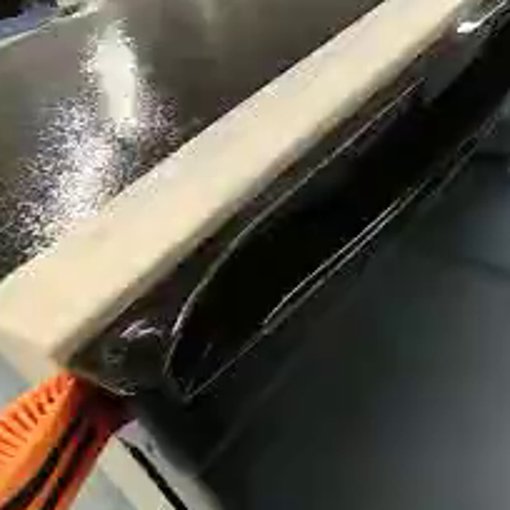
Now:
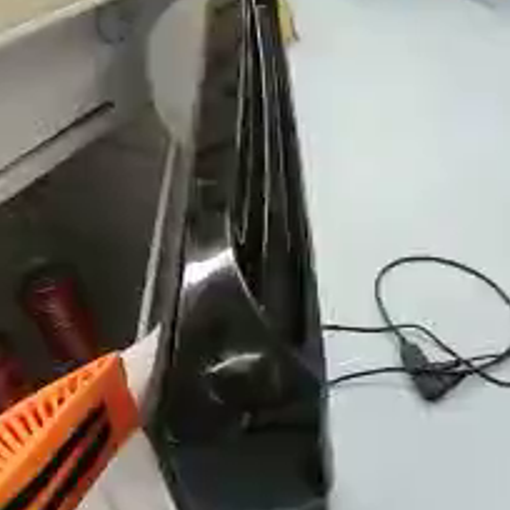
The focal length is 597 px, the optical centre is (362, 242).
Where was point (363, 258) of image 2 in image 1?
out of view
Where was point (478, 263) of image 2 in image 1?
out of view
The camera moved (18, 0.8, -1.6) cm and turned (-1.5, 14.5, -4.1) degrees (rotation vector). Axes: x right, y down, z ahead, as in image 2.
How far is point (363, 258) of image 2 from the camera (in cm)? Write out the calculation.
Match in image 1: out of view, so can't triangulate
Depth ≈ 137.7 cm
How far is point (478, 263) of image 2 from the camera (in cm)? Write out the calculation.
Match in image 1: out of view, so can't triangulate
Depth ≈ 136.1 cm
